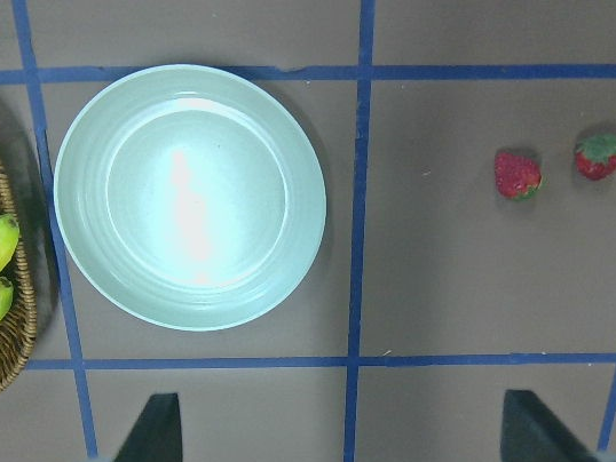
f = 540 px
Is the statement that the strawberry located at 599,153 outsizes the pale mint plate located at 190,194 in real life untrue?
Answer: yes
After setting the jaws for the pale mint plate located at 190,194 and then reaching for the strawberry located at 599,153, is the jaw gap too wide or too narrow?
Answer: too wide
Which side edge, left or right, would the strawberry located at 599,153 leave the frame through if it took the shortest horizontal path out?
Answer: right
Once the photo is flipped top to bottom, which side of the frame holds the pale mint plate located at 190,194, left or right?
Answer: left
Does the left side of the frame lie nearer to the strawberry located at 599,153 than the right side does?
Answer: no
